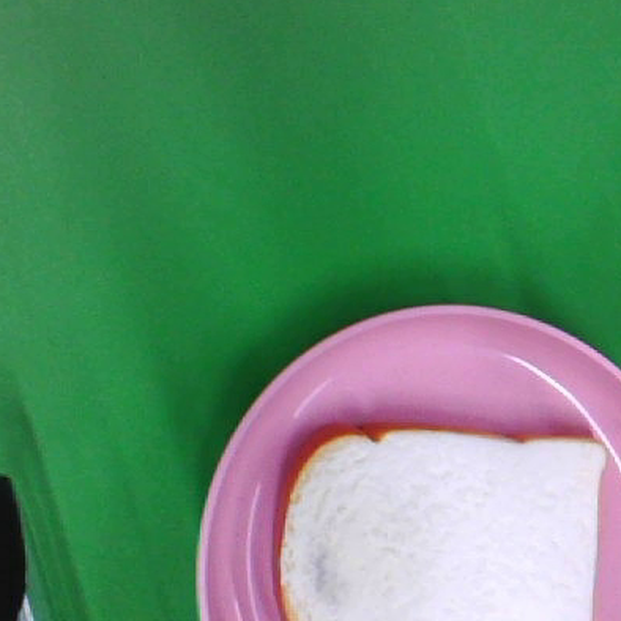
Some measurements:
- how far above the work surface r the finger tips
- 8.5 inches
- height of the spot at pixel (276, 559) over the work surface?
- 0.6 inches
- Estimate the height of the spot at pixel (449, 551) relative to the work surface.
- 1.0 inches
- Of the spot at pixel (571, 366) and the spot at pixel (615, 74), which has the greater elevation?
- The spot at pixel (571, 366)
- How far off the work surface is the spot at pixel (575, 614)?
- 1.0 inches
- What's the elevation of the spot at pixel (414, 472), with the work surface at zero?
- 1.0 inches
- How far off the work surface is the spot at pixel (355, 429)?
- 0.6 inches
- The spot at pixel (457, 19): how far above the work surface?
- 0.0 inches
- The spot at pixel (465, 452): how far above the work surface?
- 1.0 inches
